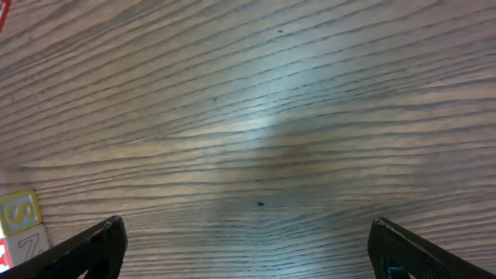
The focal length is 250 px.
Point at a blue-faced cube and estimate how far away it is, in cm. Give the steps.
Position in the image: (19, 208)
Opposite edges: (12, 195), (22, 231)
Size in the image = sqrt((22 - 12)^2 + (231 - 195)^2) = 37 px
Actual size ≈ 2.9 cm
Depth = focal length * actual size / size in the image = 250 * 2.9 / 37 = 19.6 cm
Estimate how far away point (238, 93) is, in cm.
18.0
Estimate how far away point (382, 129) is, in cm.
16.5
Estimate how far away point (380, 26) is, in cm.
16.2
